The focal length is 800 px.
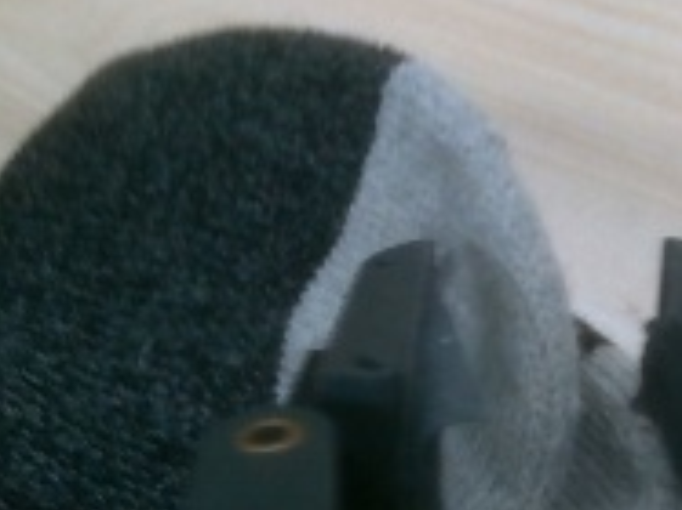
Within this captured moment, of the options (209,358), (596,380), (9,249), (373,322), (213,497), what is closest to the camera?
(213,497)

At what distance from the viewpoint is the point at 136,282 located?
0.19m

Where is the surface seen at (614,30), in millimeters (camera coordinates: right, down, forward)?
(69, -57, 192)

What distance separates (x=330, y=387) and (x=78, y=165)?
0.485 feet

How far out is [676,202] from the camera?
17.3 centimetres

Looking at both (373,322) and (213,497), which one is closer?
(213,497)

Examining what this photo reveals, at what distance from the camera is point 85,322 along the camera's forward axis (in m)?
0.19

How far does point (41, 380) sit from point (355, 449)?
0.429ft

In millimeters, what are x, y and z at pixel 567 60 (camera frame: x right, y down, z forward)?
(57, -49, 193)

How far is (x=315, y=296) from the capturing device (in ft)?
0.56

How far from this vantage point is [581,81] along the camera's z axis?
190 millimetres

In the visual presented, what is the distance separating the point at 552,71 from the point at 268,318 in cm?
9.3

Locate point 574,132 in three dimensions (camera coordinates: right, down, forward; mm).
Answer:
(57, -30, 187)

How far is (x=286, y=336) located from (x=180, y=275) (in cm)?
3.1

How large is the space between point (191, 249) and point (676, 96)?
120 millimetres

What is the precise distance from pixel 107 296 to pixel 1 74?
0.320 feet

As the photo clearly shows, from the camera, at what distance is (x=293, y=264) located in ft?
0.58

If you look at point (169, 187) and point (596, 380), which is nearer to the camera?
point (596, 380)

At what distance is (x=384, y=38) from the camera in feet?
0.70

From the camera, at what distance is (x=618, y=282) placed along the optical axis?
0.17m

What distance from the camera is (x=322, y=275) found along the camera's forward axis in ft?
0.57

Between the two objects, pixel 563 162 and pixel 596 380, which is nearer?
pixel 596 380

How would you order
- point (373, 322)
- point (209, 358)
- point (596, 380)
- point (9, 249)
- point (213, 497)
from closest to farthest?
point (213, 497) → point (373, 322) → point (596, 380) → point (209, 358) → point (9, 249)
